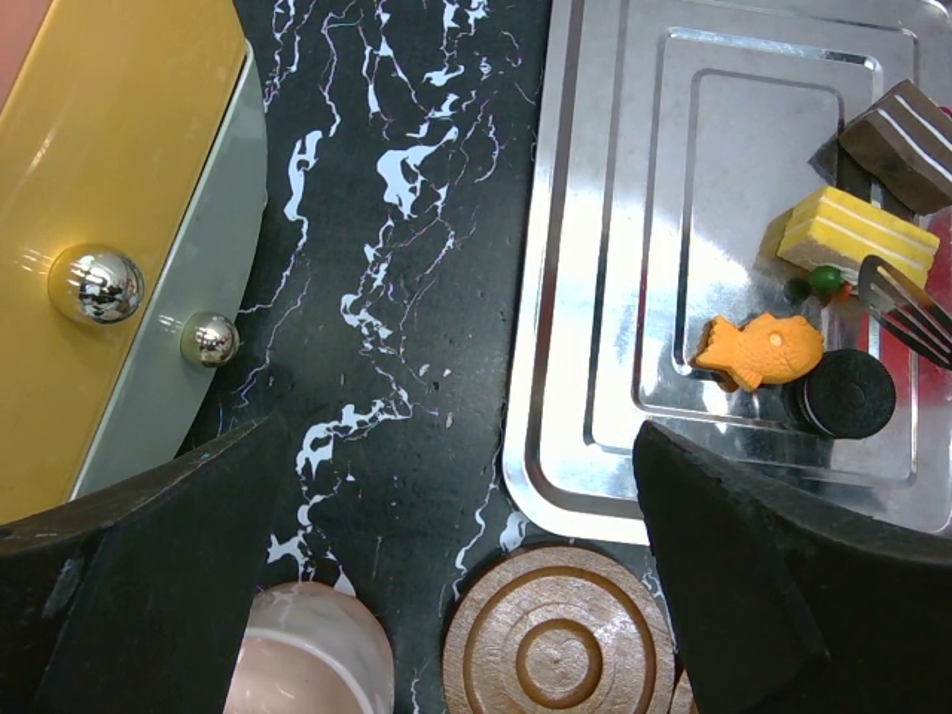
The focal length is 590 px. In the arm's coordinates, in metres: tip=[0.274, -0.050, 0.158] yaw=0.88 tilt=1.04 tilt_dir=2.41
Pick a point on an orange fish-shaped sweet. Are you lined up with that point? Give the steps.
Orange fish-shaped sweet: at (775, 350)
Going straight down, the gripper lands at: (445, 448)
Gap right in the image ≈ 0.163 m
Gap up in the image ≈ 0.048 m
Image right, in the arm's axes = (cos(yaw), sin(yaw)) = (cos(0.88), sin(0.88)) = (0.637, 0.771)
Image up, in the arm's axes = (-sin(yaw), cos(yaw)) = (-0.771, 0.637)
Move = gap right × image right + gap up × image up = 0.163 × (0.637, 0.771) + 0.048 × (-0.771, 0.637) = (0.067, 0.156) m
Target = tip + move = (0.274, -0.050) + (0.067, 0.156) = (0.341, 0.106) m
Length of the move = √(0.067² + 0.156²) = 0.170 m
Lined up (within 0.02 m)? 0.170 ≥ 0.02, so no
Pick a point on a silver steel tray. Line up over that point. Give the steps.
Silver steel tray: at (689, 119)
Going straight down, the gripper lands at: (445, 448)
Gap right in the image ≈ 0.134 m
Gap up in the image ≈ 0.181 m
Image right, in the arm's axes = (cos(yaw), sin(yaw)) = (cos(0.88), sin(0.88)) = (0.637, 0.771)
Image up, in the arm's axes = (-sin(yaw), cos(yaw)) = (-0.771, 0.637)
Move = gap right × image right + gap up × image up = 0.134 × (0.637, 0.771) + 0.181 × (-0.771, 0.637) = (-0.054, 0.219) m
Target = tip + move = (0.274, -0.050) + (-0.054, 0.219) = (0.220, 0.169) m
Length of the move = √((-0.054)² + 0.219²) = 0.226 m
Lined up before moving (within 0.02 m)? 0.226 ≥ 0.02, so no
